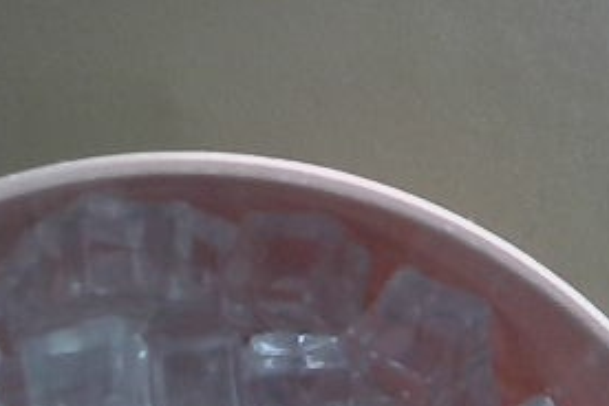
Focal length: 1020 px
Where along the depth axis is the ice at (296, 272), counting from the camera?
I'd estimate 21.2 cm.
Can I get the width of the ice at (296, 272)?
Just about 3.0 cm.
